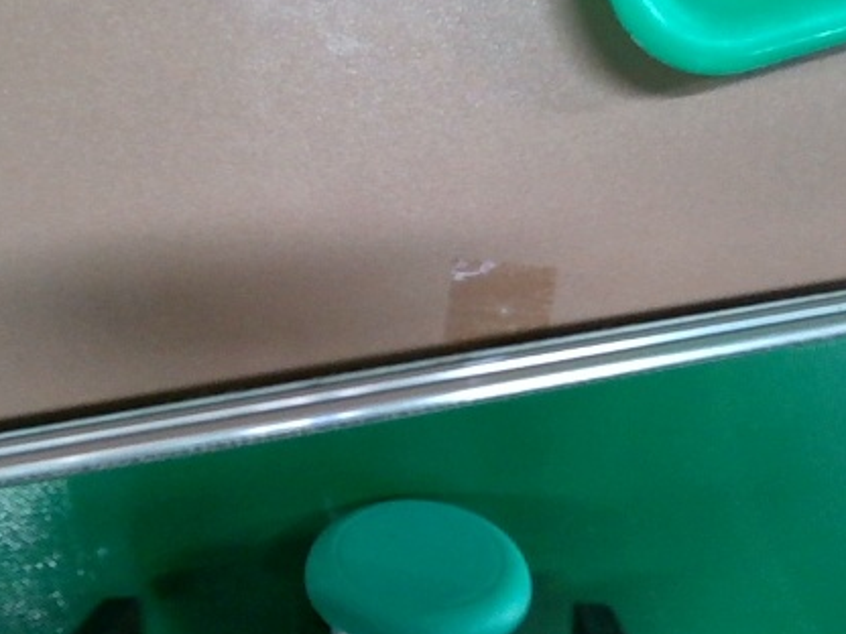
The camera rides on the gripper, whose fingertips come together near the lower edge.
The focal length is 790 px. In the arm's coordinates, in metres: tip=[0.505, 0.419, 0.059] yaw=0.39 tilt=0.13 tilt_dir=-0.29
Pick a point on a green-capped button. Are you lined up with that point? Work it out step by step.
Green-capped button: pixel (415, 584)
Where the gripper would land: (364, 628)
Offset right in the picture ≈ 0.008 m
Offset up in the picture ≈ 0.020 m
Picture right, in the arm's axes = (cos(yaw), sin(yaw)) = (cos(0.39), sin(0.39)) = (0.925, 0.380)
Picture up, in the arm's axes = (-sin(yaw), cos(yaw)) = (-0.380, 0.925)
Move = offset right × picture right + offset up × picture up = 0.008 × (0.925, 0.380) + 0.020 × (-0.380, 0.925) = (0.000, 0.022) m
Target = tip + move = (0.505, 0.419) + (0.000, 0.022) = (0.505, 0.441) m
Length of the move = √(0.000² + 0.022²) = 0.022 m
Lined up (within 0.02 m)? 0.022 ≥ 0.02, so no
